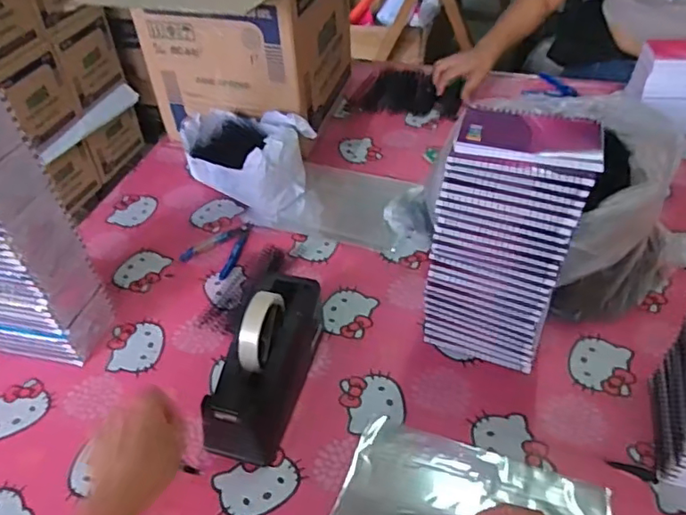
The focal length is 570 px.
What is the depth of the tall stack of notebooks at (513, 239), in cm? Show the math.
Endpoints: (540, 116), (467, 356)
Physical size ≈ 28.0 cm
Size in pixels = √((540 - 467)² + (356 - 116)²) = 251 px
Distance = focal length · physical size / size in pixels = 570 · 28.0 / 251 = 63.6 cm
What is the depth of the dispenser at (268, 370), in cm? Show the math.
Endpoints: (298, 276), (228, 457)
Physical size ≈ 21.9 cm
Size in pixels = √((298 - 228)² + (457 - 276)²) = 194 px
Distance = focal length · physical size / size in pixels = 570 · 21.9 / 194 = 64.3 cm
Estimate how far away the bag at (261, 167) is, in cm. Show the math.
Endpoints: (180, 136), (316, 136)
Physical size ≈ 22.3 cm
Size in pixels = 316 - 180 = 136 px
Distance = focal length · physical size / size in pixels = 570 · 22.3 / 136 = 93.5 cm
